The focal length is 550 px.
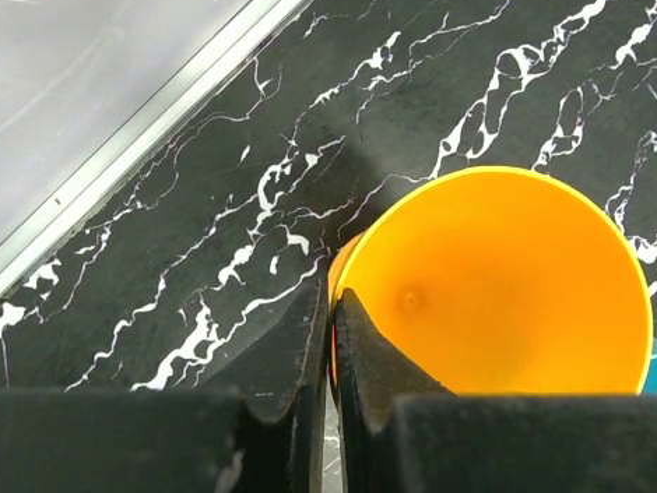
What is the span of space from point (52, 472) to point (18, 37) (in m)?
0.203

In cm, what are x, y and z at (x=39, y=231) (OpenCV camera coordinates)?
(-17.2, -0.9, 32.7)

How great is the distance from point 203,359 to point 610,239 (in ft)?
0.851

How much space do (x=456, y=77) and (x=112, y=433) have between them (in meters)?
0.327

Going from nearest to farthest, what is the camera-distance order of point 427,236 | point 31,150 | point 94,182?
1. point 427,236
2. point 31,150
3. point 94,182

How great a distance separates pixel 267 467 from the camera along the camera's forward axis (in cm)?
4.7

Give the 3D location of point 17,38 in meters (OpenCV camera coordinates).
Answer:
(-0.109, -0.073, 0.190)

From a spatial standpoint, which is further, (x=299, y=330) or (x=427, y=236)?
(x=427, y=236)

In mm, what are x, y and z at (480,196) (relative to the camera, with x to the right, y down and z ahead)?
(44, -15, 158)

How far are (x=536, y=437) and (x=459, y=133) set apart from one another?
0.316m

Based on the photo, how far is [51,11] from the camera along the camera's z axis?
192mm

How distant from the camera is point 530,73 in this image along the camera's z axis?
1.075ft

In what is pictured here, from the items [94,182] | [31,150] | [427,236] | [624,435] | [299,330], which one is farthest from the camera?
[94,182]

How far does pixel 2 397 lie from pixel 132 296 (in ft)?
1.036

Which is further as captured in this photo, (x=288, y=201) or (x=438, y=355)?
(x=288, y=201)

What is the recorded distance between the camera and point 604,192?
0.338 metres

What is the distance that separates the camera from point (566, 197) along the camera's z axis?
0.470ft

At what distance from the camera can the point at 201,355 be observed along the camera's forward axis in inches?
13.39

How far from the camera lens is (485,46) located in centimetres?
32.5

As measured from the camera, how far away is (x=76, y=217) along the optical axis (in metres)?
0.328

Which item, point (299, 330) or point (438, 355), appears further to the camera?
point (438, 355)

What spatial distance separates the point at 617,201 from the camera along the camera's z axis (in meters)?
0.339

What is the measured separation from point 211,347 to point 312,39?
19.5 cm
